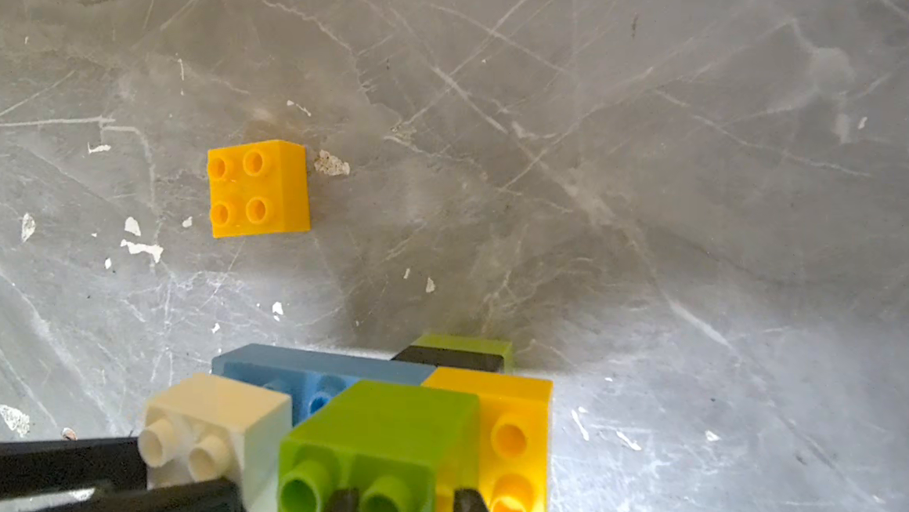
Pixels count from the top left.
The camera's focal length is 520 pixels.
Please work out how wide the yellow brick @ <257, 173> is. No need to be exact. 3cm.
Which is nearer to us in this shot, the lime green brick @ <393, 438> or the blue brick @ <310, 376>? The lime green brick.
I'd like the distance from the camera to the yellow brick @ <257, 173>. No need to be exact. 18cm.
